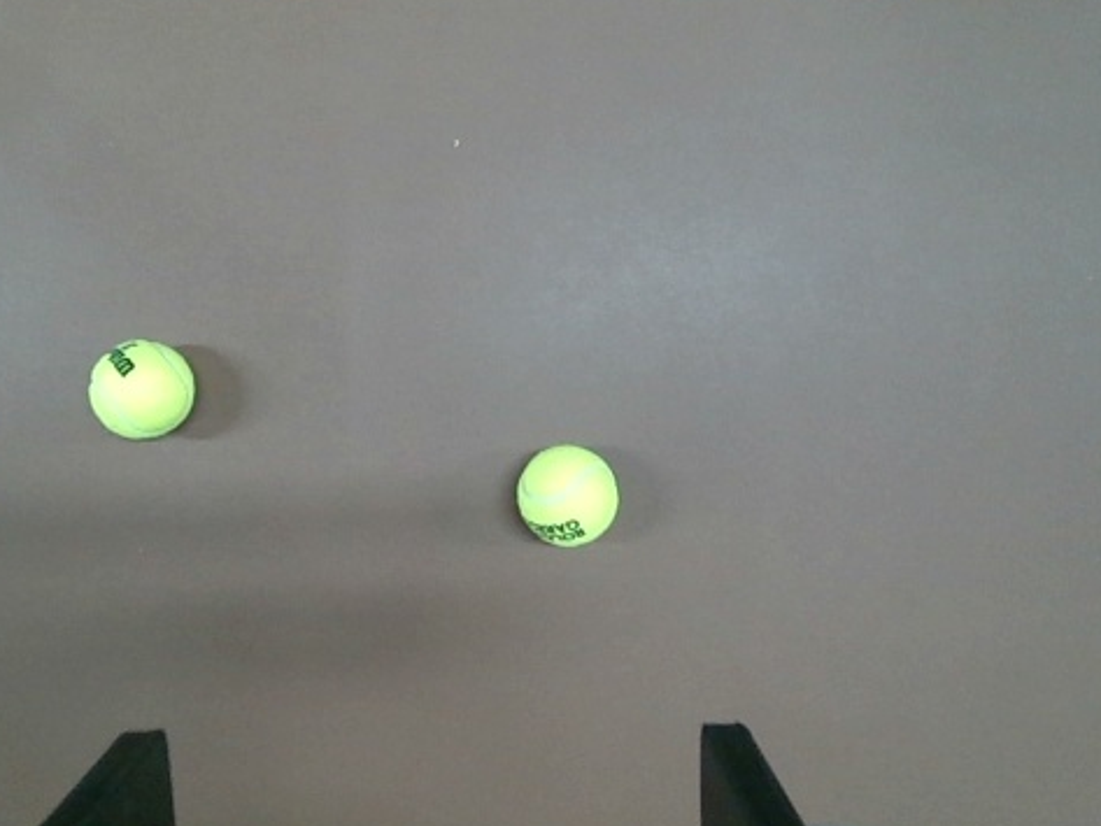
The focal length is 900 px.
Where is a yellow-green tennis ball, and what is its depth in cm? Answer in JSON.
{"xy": [143, 389], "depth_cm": 59.0}
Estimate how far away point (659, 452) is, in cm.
64.6
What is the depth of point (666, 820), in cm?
66.3
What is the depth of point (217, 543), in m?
0.66
